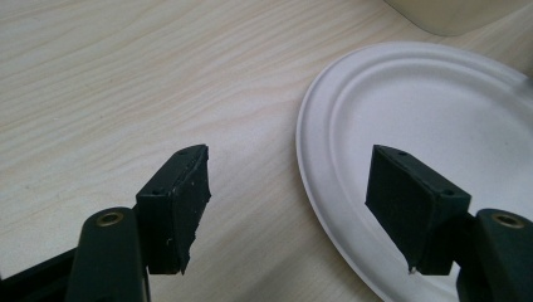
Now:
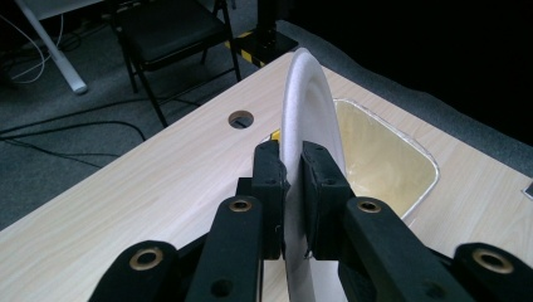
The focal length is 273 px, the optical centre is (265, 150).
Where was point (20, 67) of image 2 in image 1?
out of view
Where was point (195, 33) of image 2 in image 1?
out of view
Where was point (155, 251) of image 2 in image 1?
on the gripper
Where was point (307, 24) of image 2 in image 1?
out of view
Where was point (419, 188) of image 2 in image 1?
out of view
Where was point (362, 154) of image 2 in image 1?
out of view
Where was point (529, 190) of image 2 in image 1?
out of view
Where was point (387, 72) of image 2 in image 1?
out of view
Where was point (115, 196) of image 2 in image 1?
out of view
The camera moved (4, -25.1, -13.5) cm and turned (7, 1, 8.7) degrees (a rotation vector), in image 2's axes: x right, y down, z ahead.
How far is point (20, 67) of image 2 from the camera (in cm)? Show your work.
In image 1: out of view, so can't triangulate
Depth by eye ≈ 171.5 cm
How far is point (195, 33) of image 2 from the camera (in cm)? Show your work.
In image 1: out of view, so can't triangulate
Depth by eye ≈ 113.1 cm
